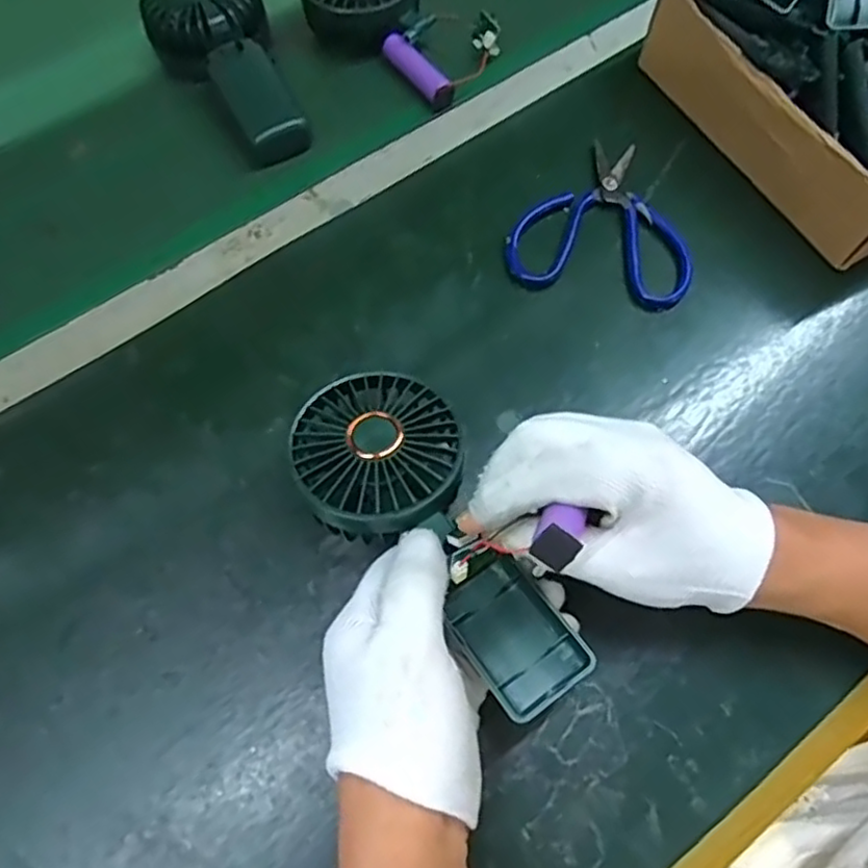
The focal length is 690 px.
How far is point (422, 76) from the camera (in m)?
0.50
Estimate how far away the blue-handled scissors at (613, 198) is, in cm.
44.1
